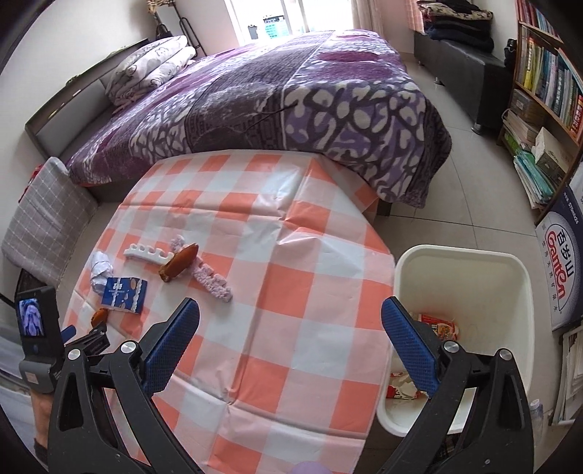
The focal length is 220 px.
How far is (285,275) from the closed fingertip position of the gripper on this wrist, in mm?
134

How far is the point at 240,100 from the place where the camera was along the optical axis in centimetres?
40.7

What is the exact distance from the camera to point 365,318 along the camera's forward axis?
0.216m

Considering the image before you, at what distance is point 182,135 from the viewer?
48.0 cm

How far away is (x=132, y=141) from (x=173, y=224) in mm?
466

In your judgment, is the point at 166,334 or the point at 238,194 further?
the point at 238,194

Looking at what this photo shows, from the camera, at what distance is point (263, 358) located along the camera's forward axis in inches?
8.52

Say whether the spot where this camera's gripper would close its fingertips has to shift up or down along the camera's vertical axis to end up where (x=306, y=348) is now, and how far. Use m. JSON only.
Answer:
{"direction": "down", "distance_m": 0.078}

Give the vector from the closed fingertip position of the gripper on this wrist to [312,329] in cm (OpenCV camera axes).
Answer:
(2.1, 6.0, 9.5)

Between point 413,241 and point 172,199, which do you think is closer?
point 172,199

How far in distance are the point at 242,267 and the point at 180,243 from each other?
0.121 m

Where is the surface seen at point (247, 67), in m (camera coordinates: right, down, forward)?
(-0.140, -0.546, 0.556)

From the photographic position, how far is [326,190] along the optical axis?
1.115 ft

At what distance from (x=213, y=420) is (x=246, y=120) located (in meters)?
0.509

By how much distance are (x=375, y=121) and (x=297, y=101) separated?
0.152 meters

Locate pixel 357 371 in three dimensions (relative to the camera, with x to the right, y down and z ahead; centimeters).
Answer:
(6.6, 13.2, 18.7)

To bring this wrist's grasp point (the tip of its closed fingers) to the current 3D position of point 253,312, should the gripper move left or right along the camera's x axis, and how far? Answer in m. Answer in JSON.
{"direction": "left", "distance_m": 0.045}

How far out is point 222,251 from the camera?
30.3 cm

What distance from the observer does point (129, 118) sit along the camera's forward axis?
76.8 cm

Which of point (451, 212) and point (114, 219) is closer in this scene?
point (114, 219)

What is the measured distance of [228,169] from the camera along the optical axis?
0.401m

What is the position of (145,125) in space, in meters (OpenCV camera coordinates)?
(-0.468, -0.359, 0.539)

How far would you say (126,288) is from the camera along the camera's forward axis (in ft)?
0.926

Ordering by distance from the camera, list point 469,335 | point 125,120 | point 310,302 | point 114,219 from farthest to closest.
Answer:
1. point 125,120
2. point 114,219
3. point 469,335
4. point 310,302

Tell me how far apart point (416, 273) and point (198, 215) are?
334mm

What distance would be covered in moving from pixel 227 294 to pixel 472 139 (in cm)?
112.9

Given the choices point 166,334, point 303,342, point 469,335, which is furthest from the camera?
point 469,335
